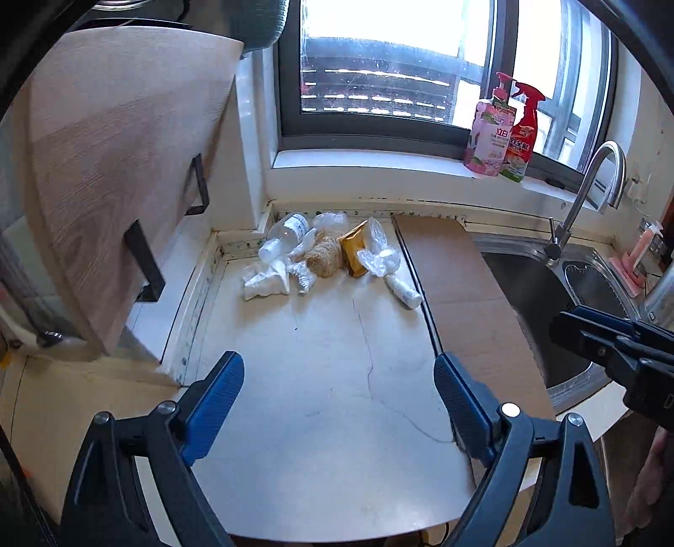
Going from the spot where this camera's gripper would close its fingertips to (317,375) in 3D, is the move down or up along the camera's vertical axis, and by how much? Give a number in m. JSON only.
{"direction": "down", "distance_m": 0.075}

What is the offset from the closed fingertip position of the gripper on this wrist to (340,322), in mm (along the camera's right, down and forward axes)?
(6, 17, 225)

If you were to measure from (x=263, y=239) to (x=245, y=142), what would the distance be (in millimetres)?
171

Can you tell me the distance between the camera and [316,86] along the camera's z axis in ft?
1.515

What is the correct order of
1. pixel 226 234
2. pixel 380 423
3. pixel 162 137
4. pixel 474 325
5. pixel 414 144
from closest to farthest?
pixel 162 137
pixel 380 423
pixel 474 325
pixel 226 234
pixel 414 144

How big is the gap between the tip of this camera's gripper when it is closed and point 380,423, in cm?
18.7

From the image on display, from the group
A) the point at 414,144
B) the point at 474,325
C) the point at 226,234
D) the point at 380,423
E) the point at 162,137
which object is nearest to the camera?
the point at 162,137

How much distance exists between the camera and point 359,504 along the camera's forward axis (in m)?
0.197

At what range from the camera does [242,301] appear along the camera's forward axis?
374mm

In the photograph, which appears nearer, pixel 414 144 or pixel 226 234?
pixel 226 234

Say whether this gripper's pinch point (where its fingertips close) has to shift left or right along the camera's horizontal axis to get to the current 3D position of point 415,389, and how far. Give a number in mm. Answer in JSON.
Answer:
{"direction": "right", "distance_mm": 98}

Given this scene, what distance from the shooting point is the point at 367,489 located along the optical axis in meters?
0.210

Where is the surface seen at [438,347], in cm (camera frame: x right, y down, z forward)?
(13.8, 8.4, 32.4)

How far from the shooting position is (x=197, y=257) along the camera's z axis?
37.2 cm

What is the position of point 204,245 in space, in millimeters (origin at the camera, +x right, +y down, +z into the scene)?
(-221, -66, 394)

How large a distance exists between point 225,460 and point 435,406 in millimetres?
253

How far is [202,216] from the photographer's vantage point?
382 millimetres

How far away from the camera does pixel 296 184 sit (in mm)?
477

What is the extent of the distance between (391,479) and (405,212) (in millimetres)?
485

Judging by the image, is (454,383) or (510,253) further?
(510,253)

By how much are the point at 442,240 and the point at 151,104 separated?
49.8cm

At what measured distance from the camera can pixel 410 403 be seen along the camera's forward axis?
10.95 inches

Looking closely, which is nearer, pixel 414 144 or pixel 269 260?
pixel 269 260

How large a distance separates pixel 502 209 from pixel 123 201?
0.702m

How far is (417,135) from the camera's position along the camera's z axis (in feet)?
1.750

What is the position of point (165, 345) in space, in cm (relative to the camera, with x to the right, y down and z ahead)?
(-21.3, 7.5, 27.0)

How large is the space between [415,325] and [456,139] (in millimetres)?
504
